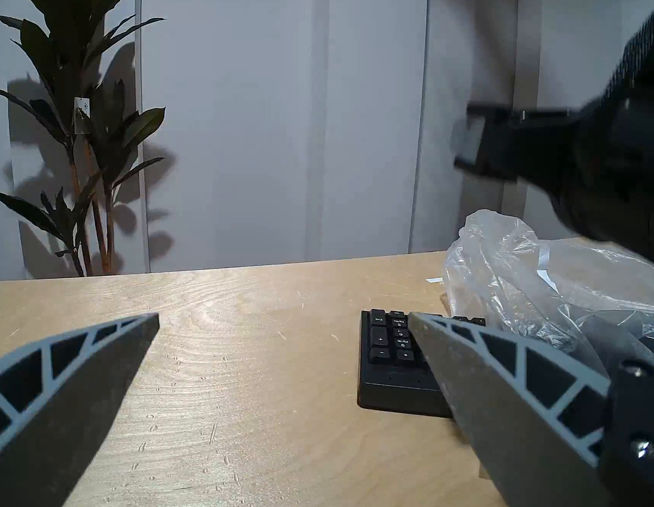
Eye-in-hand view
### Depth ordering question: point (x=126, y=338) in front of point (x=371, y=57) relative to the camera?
Yes.

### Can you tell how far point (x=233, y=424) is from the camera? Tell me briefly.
Approximately 25.9 cm.

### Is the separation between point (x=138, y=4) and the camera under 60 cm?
No.

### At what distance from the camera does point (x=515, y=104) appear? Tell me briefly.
Close to 213.1 cm.

